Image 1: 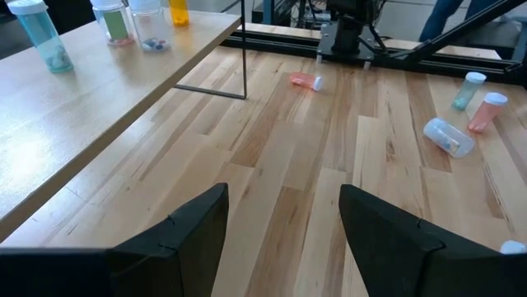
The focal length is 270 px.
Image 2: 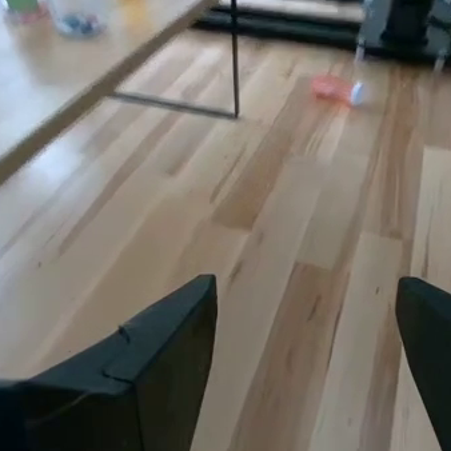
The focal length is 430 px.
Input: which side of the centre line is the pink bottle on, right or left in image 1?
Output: Right.
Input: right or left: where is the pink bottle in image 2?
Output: Right.
